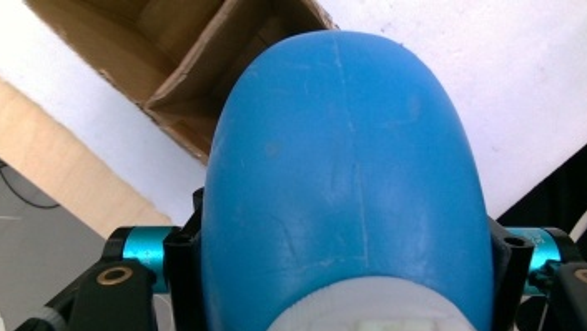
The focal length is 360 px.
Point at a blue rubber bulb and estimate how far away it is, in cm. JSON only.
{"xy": [345, 195], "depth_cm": 7.0}
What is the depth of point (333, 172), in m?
0.072
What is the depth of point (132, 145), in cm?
36.7
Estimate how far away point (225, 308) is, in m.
0.073
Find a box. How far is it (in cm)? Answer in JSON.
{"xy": [170, 49], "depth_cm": 33.3}
